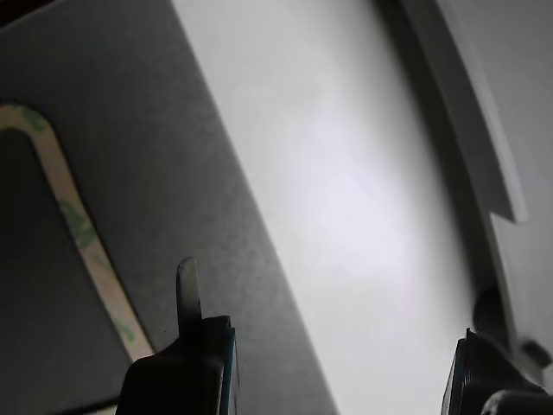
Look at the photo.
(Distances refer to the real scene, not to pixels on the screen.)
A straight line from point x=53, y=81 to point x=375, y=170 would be 14.5 cm long.
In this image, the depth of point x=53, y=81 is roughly 22.6 cm.
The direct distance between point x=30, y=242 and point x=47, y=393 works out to 7.6 cm.
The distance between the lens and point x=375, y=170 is 25.6 cm.
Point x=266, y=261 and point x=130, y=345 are 7.3 cm apart.
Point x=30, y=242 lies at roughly 23.8 cm from the camera.
